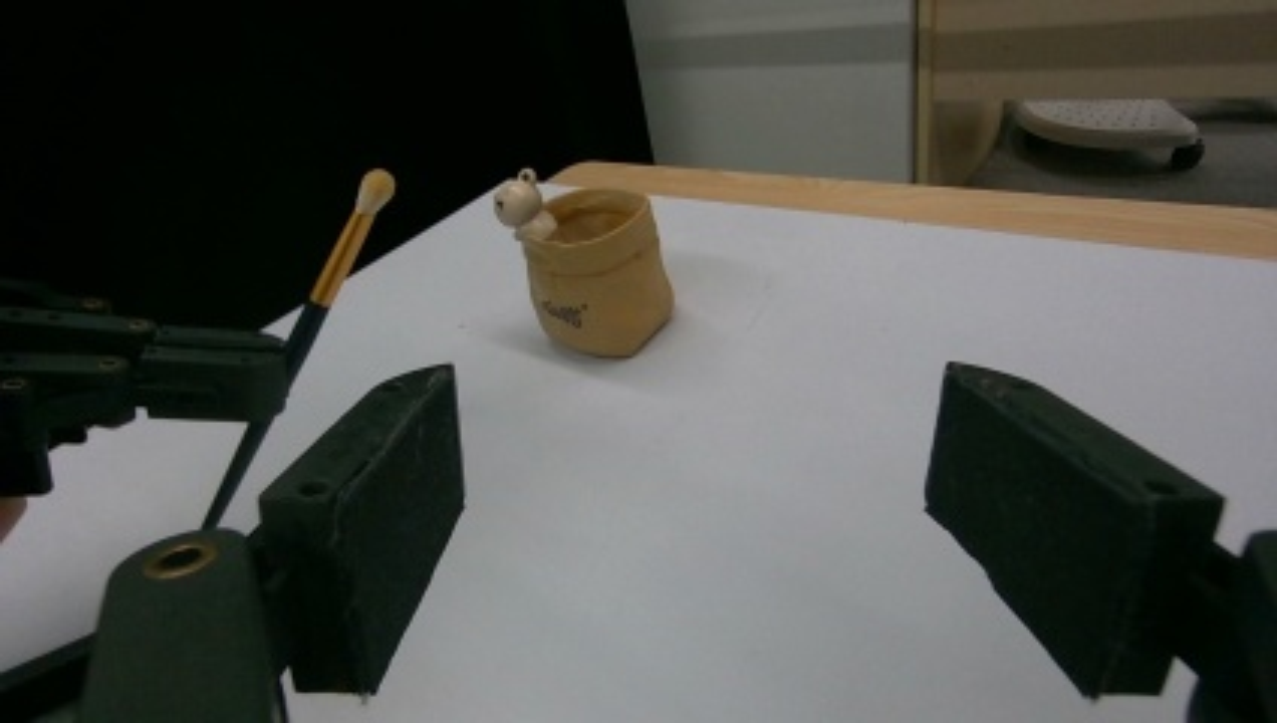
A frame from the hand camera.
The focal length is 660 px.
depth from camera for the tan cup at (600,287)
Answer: 34.9 centimeters or so.
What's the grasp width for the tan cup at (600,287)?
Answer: About 7.5 centimeters across.
